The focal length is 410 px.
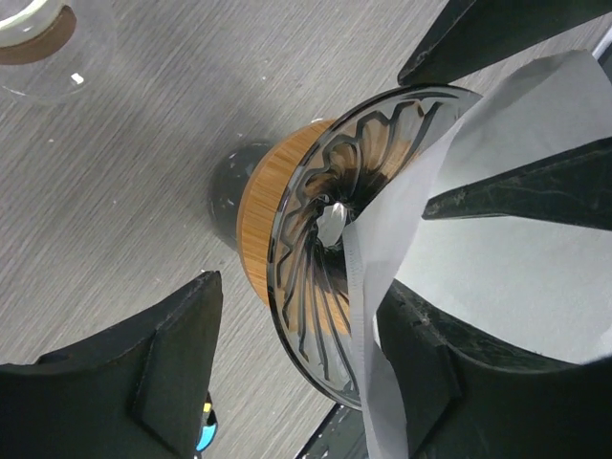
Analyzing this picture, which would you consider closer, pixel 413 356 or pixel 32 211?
pixel 413 356

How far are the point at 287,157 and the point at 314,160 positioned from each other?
54 millimetres

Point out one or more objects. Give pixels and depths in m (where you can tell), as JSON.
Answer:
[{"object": "ribbed dripper", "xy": [329, 249]}, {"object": "filter", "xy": [521, 239], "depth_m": 0.131}]

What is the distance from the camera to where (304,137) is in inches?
6.80

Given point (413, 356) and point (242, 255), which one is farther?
point (242, 255)

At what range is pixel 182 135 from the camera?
288 mm

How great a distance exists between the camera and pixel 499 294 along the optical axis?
13.2 centimetres

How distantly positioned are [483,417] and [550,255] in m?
0.09

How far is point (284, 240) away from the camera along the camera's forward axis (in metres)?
0.12

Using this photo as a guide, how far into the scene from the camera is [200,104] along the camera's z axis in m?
0.29

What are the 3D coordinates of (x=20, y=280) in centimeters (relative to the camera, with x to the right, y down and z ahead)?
(-18.7, 3.4, 26.6)

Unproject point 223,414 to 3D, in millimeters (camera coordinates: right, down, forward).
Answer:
(-67, 151, 334)

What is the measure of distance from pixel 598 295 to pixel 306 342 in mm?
89

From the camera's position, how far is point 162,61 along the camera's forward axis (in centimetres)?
27.6

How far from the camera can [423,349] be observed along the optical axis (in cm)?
9.1

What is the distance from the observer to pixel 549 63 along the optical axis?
11.4 centimetres

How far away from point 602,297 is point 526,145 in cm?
5.1

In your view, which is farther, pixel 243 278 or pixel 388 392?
pixel 243 278
